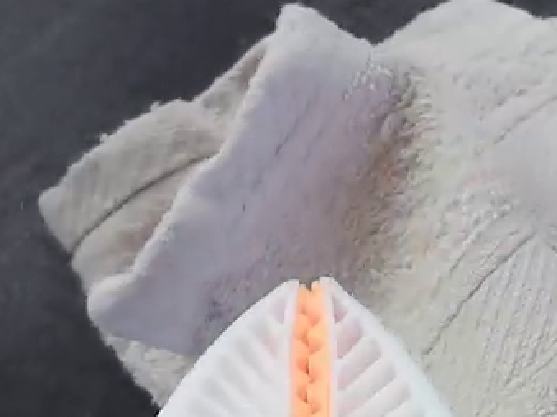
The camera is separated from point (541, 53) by 7.5 in.
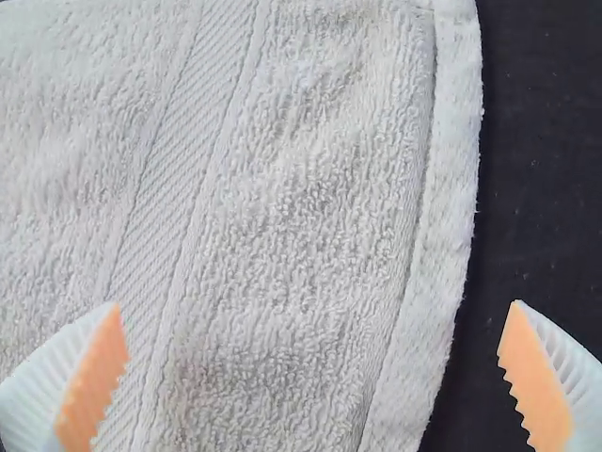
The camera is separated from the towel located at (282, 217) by 5.6 in.
